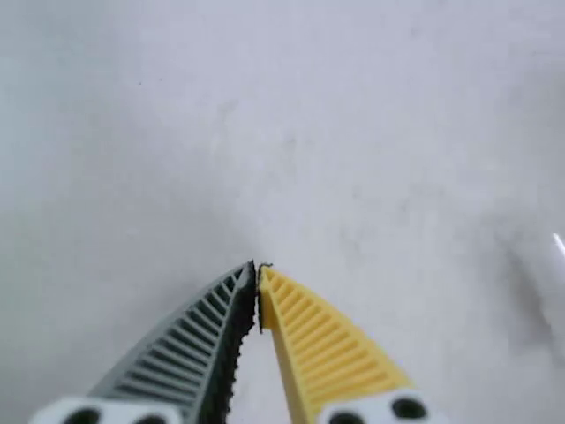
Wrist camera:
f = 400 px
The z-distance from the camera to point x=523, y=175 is 15.4 cm.
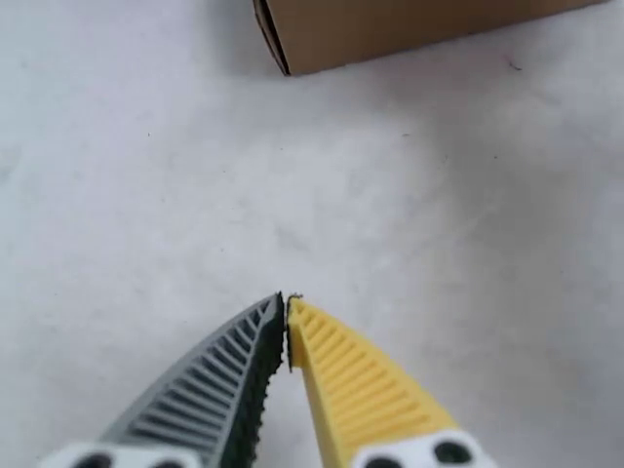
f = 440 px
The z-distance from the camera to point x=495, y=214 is 16.7 cm.
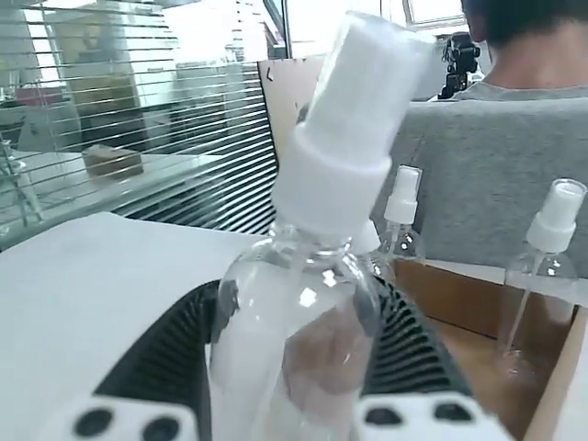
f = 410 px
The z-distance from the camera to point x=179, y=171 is 106.1 cm.
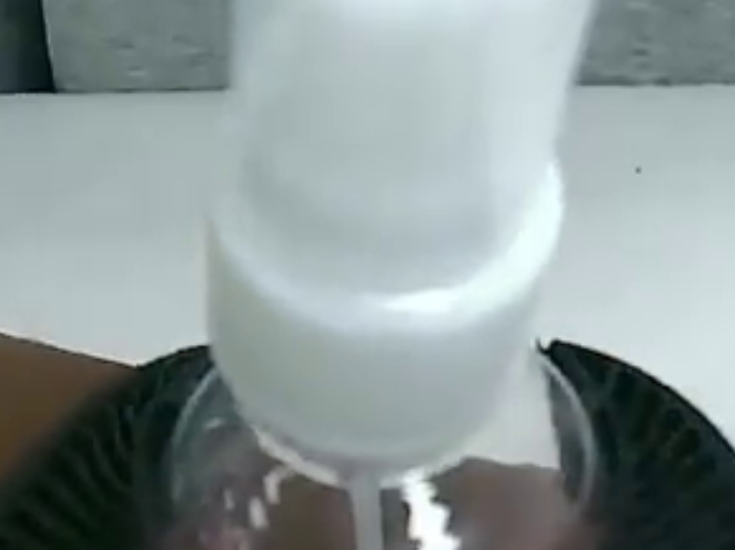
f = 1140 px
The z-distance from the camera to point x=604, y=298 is 23.9 cm.
